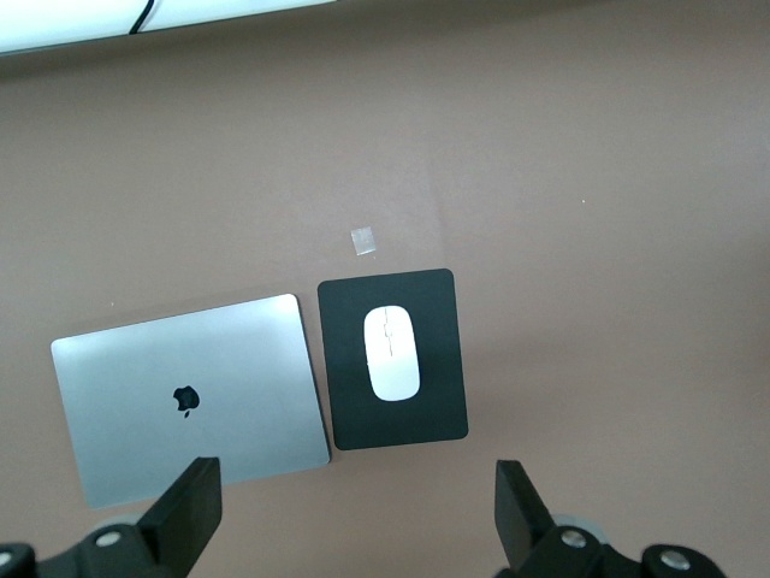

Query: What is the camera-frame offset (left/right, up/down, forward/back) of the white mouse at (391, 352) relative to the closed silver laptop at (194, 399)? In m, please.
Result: 0.236 to the right / 0.058 up / 0.013 back
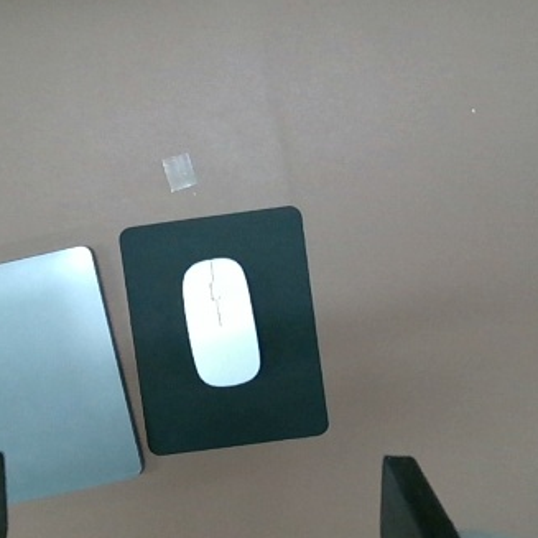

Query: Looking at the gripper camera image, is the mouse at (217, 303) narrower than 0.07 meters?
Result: yes
